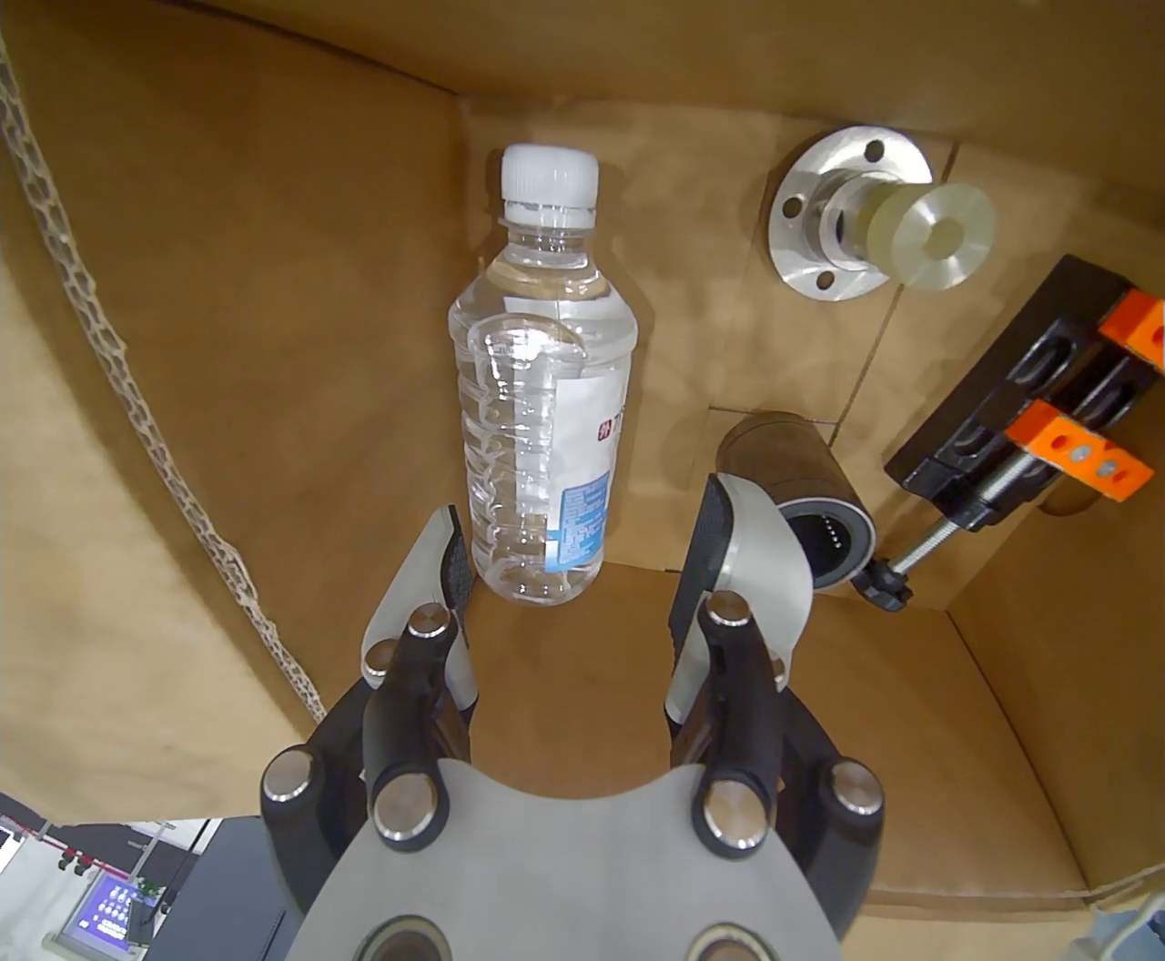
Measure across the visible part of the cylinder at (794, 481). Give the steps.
Real size ≈ 7.9 cm
Edges: (744, 421), (863, 565)
Apparent size = sqrt((863 - 744)^2 + (565 - 421)^2) = 187 px
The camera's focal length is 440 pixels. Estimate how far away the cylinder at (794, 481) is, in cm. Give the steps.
Distance from the camera = focal length * real size / apparent size = 440 * 7.9 / 187 = 18.6 cm
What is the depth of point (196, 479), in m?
0.083
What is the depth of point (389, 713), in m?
0.069
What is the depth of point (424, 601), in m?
0.093
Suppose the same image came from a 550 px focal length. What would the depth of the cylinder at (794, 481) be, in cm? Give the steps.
Distance from the camera = focal length * real size / apparent size = 550 * 7.9 / 187 = 23.2 cm
